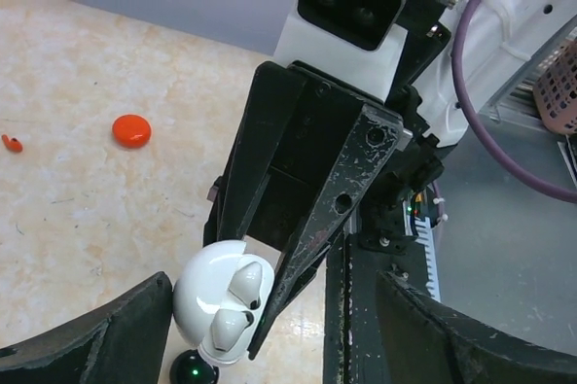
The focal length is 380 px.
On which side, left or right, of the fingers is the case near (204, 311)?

Left

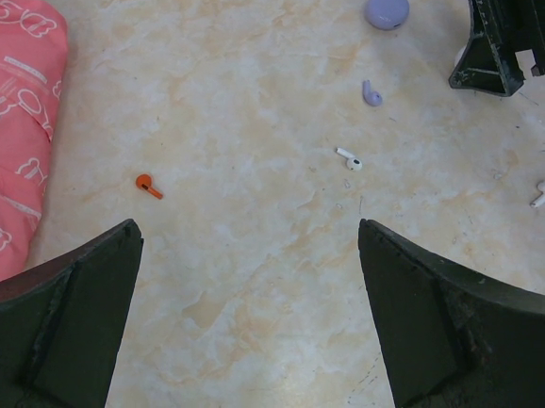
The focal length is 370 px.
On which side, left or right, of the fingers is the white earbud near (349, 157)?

Right

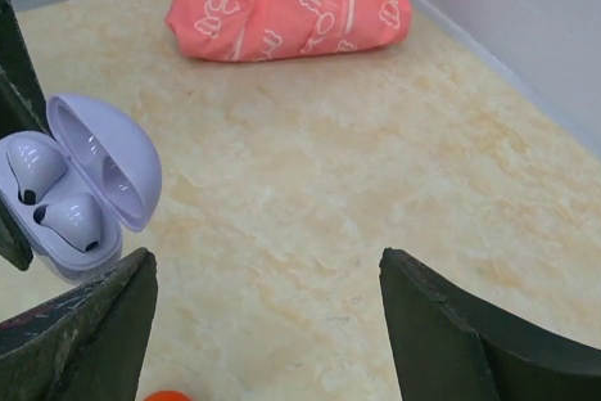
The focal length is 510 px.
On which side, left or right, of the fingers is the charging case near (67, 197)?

Left

